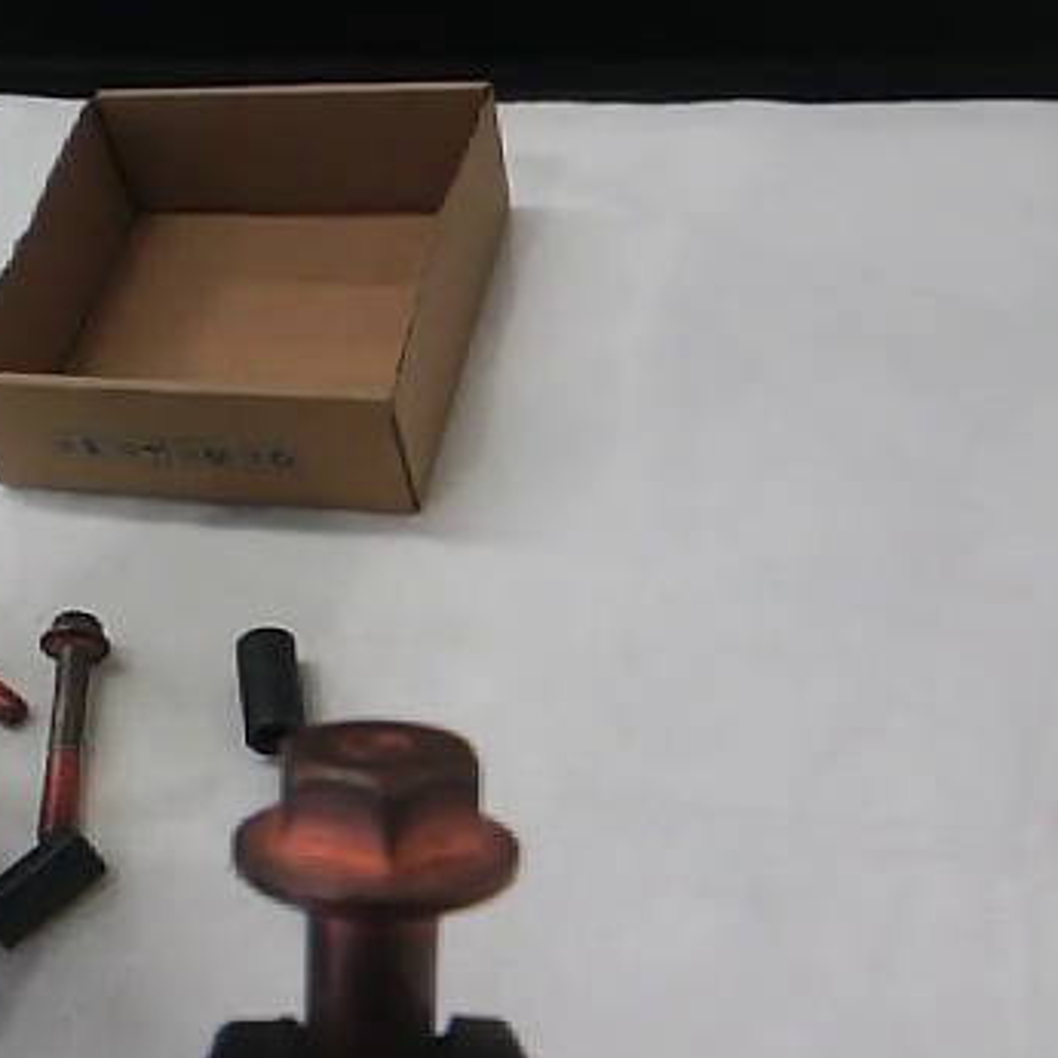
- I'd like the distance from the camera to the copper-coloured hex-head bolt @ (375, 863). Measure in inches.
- 3.7 in
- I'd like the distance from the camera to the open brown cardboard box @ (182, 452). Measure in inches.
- 18.3 in
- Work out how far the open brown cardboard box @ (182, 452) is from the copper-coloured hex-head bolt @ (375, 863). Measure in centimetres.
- 38.4 cm
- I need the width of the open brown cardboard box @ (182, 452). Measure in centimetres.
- 16.7 cm
